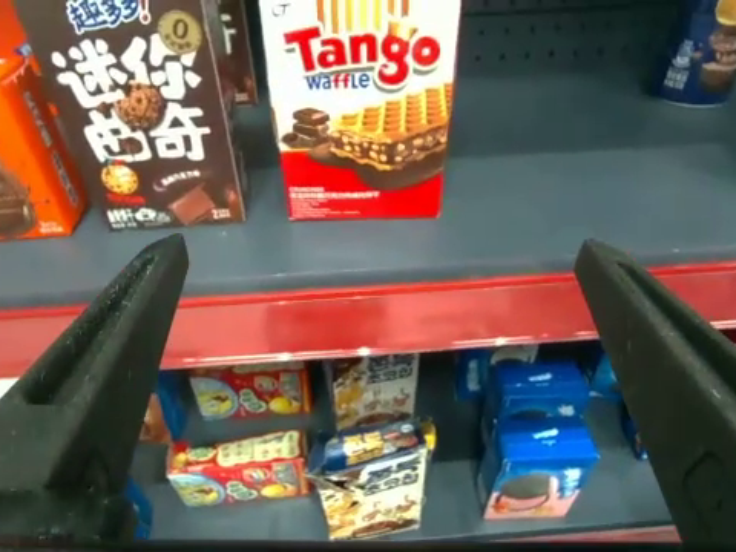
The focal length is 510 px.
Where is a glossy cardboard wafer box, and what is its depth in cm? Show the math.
Position in the image: (365, 106)
Edges: (272, 110), (451, 110)
Size in the image = 451 − 272 = 179 px
Actual size ≈ 9.6 cm
Distance from the camera = focal length × actual size ÷ size in the image = 510 × 9.6 ÷ 179 = 27.4 cm
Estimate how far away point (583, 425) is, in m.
0.52
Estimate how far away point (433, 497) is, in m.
0.61
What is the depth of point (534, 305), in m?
0.29
